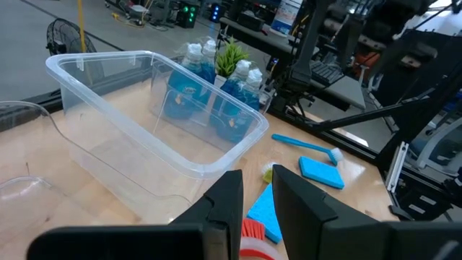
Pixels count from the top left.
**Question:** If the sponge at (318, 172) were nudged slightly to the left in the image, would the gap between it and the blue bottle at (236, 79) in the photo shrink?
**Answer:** yes

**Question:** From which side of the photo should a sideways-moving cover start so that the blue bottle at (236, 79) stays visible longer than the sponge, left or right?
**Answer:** right

